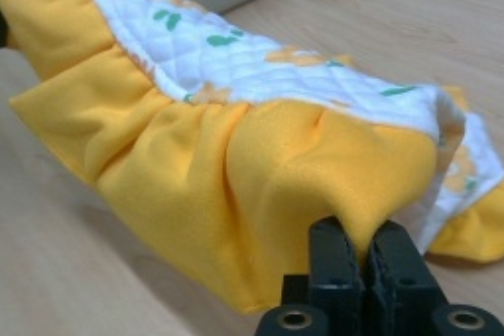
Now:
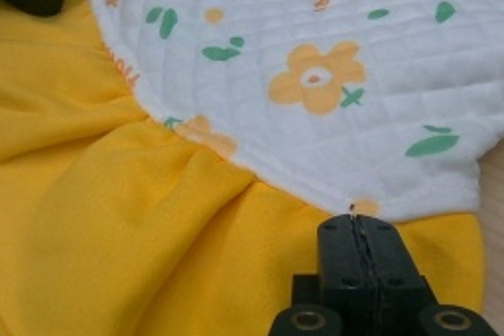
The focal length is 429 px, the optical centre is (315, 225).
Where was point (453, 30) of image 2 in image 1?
hidden
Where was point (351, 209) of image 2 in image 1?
hidden
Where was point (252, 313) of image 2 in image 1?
out of view
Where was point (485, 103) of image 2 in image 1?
hidden
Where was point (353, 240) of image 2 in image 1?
on the gripper
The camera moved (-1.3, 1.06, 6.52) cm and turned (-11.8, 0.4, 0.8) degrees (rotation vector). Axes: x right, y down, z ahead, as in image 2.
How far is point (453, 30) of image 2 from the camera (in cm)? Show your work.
Same point in image 1: hidden, so can't triangulate
Estimated depth: about 12.8 cm
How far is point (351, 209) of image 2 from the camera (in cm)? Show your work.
Same point in image 1: hidden, so can't triangulate
Estimated depth: about 10.9 cm
